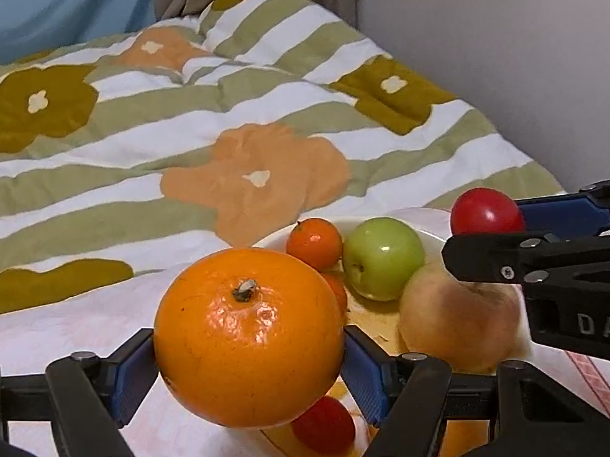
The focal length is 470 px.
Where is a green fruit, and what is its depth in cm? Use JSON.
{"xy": [383, 250], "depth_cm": 27.6}
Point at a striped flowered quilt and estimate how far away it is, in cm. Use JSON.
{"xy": [48, 177], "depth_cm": 68.5}
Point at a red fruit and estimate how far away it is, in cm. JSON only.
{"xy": [325, 426], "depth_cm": 22.0}
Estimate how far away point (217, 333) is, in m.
0.123
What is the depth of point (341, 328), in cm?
13.6
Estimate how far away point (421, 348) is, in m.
0.235
